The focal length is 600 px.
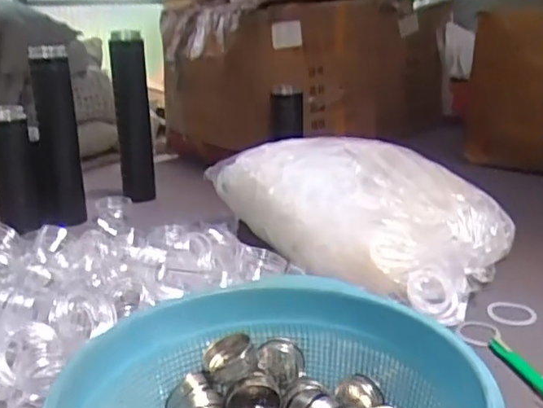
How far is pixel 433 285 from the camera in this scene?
0.77 m

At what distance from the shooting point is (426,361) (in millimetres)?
459

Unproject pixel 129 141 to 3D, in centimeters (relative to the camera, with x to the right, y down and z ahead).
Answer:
(-29.6, -13.0, 123.8)

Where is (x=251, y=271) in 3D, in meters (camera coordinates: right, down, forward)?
(-0.025, 0.086, 0.760)

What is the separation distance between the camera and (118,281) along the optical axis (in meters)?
0.73

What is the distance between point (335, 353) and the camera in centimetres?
51.0

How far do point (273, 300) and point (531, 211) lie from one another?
3.212 feet

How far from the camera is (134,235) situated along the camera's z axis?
2.895 ft

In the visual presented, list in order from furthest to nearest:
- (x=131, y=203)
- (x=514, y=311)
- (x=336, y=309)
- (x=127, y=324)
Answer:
(x=131, y=203) > (x=514, y=311) > (x=336, y=309) > (x=127, y=324)

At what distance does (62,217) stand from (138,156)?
0.21m

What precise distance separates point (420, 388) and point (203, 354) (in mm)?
179

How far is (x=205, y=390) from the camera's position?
0.47m

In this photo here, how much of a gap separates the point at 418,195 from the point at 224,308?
16.85 inches

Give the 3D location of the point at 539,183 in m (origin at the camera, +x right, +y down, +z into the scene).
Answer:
(0.600, -0.046, 1.349)

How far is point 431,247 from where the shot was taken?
2.617 ft

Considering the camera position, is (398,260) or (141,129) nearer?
(398,260)

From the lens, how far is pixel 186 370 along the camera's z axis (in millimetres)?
502

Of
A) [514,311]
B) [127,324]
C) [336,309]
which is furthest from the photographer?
[514,311]

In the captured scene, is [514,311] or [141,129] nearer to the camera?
[514,311]

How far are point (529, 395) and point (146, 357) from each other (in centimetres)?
39.0

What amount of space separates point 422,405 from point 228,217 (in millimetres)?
690

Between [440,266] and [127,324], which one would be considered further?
[440,266]

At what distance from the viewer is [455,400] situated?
1.448 ft
